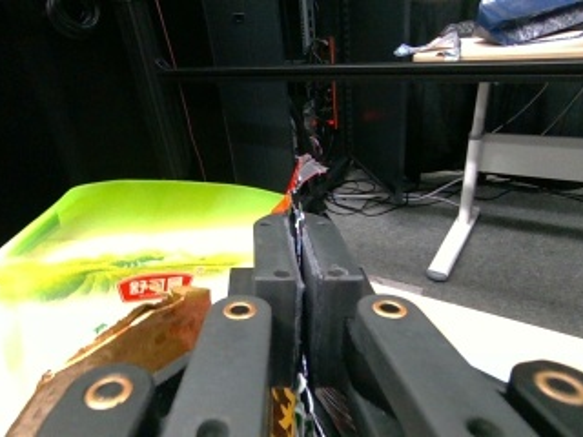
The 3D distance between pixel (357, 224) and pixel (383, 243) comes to 0.17 metres.
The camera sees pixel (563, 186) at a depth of 1.79 metres.
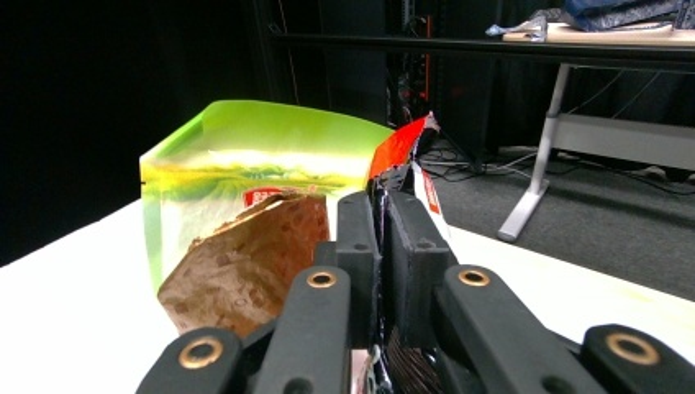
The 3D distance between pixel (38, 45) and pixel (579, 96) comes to 1.90 metres.
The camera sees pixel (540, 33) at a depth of 0.97 metres.
